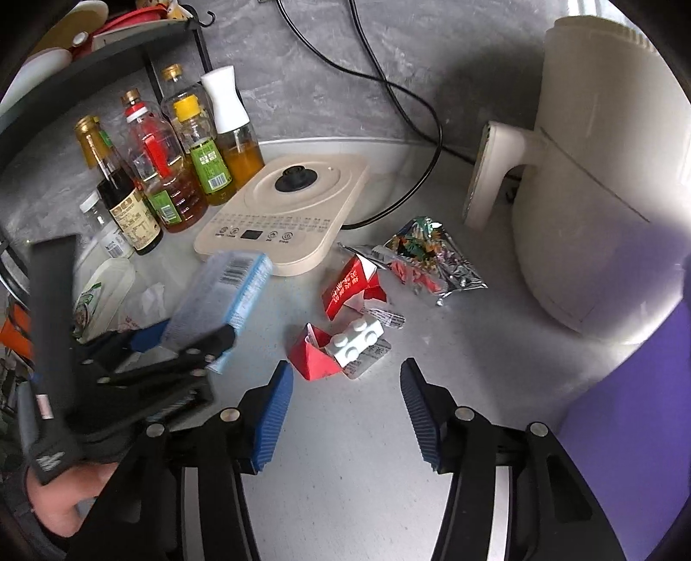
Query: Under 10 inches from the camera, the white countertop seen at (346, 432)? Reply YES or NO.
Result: YES.
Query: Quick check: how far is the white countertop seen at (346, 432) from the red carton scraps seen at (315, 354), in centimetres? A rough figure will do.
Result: About 6 centimetres apart.
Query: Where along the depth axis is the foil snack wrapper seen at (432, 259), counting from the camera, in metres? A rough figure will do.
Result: Maybe 0.19 metres.
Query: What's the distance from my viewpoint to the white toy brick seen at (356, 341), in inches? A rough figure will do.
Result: I'd say 7 inches.
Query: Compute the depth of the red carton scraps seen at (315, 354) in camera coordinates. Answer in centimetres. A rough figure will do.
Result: Estimated at 18 centimetres.
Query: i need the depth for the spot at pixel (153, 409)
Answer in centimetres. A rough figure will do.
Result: 9 centimetres, roughly.
